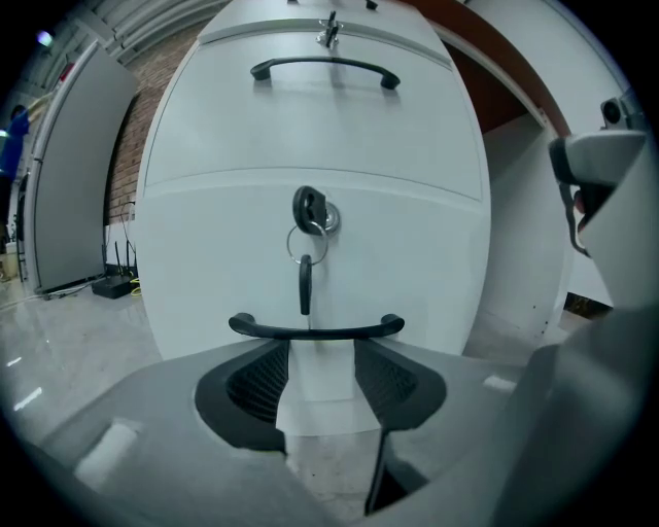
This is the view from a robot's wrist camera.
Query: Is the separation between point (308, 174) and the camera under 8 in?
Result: Yes.
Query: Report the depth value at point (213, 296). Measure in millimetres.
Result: 96 mm.
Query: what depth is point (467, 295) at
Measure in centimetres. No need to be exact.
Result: 11 cm.
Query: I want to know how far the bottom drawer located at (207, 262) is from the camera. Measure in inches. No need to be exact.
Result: 4 in.
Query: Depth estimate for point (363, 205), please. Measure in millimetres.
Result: 92 mm.
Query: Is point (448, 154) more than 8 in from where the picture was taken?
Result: No.
